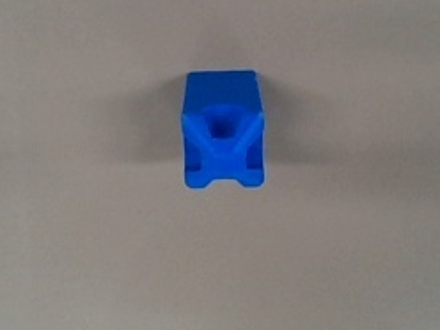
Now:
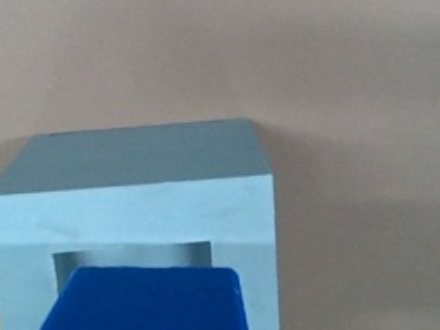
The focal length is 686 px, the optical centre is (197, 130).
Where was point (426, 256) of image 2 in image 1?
out of view
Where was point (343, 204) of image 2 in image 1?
out of view
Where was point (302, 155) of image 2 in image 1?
out of view
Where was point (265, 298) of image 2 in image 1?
out of view
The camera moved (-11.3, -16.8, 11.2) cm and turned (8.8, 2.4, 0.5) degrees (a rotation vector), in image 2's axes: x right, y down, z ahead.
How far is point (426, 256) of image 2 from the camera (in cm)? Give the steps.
Same point in image 1: out of view, so can't triangulate
Estimated depth ≈ 30.6 cm
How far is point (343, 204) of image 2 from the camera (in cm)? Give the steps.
Same point in image 1: out of view, so can't triangulate
Estimated depth ≈ 29.9 cm
